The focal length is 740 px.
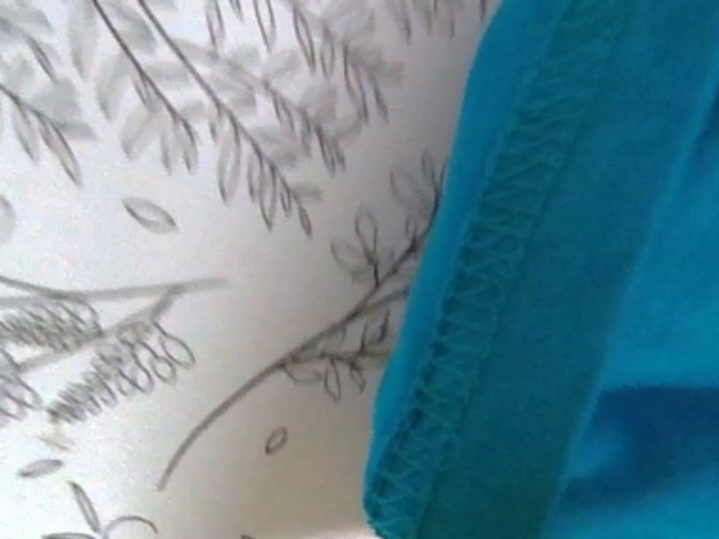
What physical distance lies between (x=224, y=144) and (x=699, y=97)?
0.056 metres

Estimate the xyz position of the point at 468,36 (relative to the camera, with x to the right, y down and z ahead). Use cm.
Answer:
(1.4, -3.0, 9.6)

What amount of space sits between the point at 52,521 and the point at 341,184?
0.059 meters

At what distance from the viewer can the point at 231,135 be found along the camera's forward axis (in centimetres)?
9.5

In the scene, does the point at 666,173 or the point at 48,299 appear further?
the point at 48,299

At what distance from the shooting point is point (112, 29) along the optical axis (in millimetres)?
93

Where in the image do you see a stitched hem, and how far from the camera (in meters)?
[472, 305], 0.080 meters

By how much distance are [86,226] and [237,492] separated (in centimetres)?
4.0

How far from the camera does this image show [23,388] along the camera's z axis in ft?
0.321

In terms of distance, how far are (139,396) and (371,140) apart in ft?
0.147

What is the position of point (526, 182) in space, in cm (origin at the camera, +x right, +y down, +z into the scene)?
(1.8, -0.9, 8.0)

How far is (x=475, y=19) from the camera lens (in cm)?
9.6

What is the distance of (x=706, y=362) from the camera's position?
102mm

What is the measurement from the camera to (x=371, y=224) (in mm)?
99

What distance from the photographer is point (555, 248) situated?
0.077m

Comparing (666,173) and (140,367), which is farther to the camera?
(140,367)

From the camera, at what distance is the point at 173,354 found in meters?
0.099
